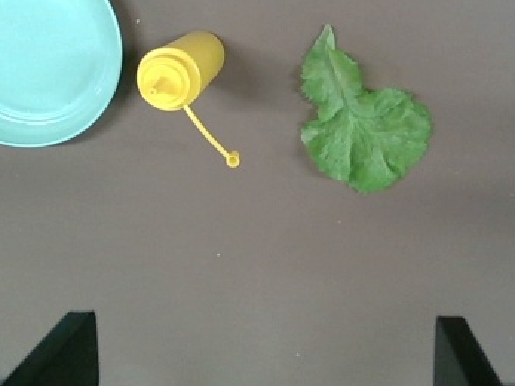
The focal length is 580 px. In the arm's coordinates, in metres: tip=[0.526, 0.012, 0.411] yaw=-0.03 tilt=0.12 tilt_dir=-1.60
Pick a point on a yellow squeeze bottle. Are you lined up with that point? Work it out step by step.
Yellow squeeze bottle: pixel (178, 69)
Spot straight below the gripper: (294, 81)
Error right in the picture ≈ -0.079 m
Error up in the picture ≈ 0.037 m
Picture right, in the arm's axes = (cos(yaw), sin(yaw)) = (cos(-0.03), sin(-0.03)) = (1.000, -0.030)
Picture up, in the arm's axes = (-sin(yaw), cos(yaw)) = (0.030, 1.000)
Move = error right × picture right + error up × picture up = -0.079 × (1.000, -0.030) + 0.037 × (0.030, 1.000) = (-0.078, 0.039) m
New position = tip + move = (0.526, 0.012) + (-0.078, 0.039) = (0.448, 0.051) m
Distance to move = √((-0.078)² + 0.039²) = 0.087 m
Lined up (within 0.02 m)? 0.087 ≥ 0.02, so no
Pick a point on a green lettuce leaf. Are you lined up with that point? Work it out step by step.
Green lettuce leaf: pixel (367, 135)
Spot straight below the gripper: (294, 81)
Error right in the picture ≈ 0.072 m
Error up in the picture ≈ -0.052 m
Picture right, in the arm's axes = (cos(yaw), sin(yaw)) = (cos(-0.03), sin(-0.03)) = (1.000, -0.030)
Picture up, in the arm's axes = (-sin(yaw), cos(yaw)) = (0.030, 1.000)
Move = error right × picture right + error up × picture up = 0.072 × (1.000, -0.030) + (-0.052) × (0.030, 1.000) = (0.070, -0.054) m
New position = tip + move = (0.526, 0.012) + (0.070, -0.054) = (0.596, -0.042) m
Distance to move = √(0.070² + (-0.054)²) = 0.088 m
Lined up (within 0.02 m)? 0.088 ≥ 0.02, so no
